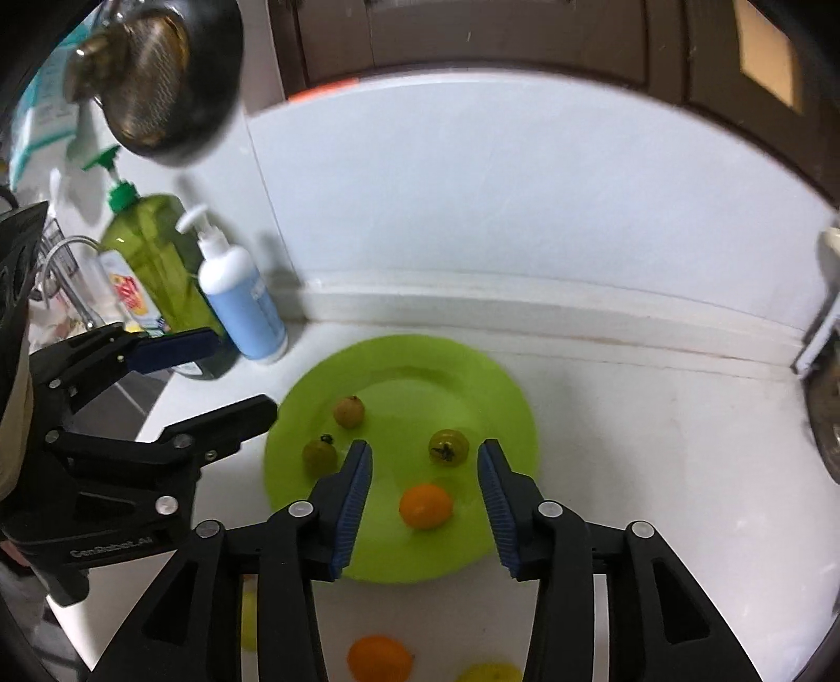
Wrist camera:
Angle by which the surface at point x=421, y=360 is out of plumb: 70°
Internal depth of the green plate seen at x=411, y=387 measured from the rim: 0.016 meters
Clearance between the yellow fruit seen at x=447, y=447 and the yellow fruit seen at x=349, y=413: 0.063 meters
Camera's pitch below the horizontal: 45°
